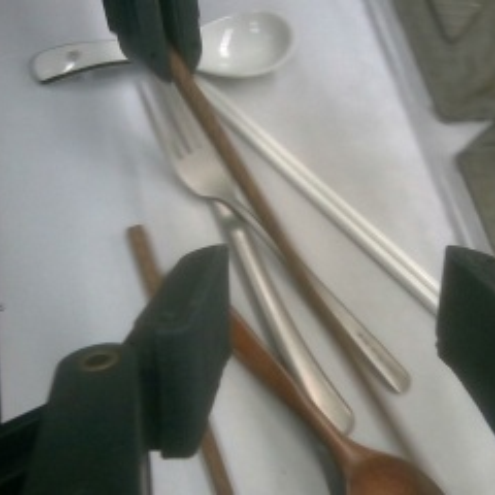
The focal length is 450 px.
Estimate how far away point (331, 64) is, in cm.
28.3
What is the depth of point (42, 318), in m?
0.18
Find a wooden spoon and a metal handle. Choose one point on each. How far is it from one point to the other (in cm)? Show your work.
Wooden spoon: pixel (378, 475), depth ≈ 19.2 cm
Metal handle: pixel (300, 359), depth ≈ 20.7 cm
Difference in the image plane ≈ 5.7 cm
Depth difference = 20.7 − 19.2 = 1.5 cm
Total distance = √(difference in the image plane² + depth difference²) = √(5.7² + 1.5²) = 5.9 cm
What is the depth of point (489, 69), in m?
0.25
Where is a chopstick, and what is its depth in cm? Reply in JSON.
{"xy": [211, 450], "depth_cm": 18.5}
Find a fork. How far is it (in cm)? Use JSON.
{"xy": [190, 153], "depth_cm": 22.0}
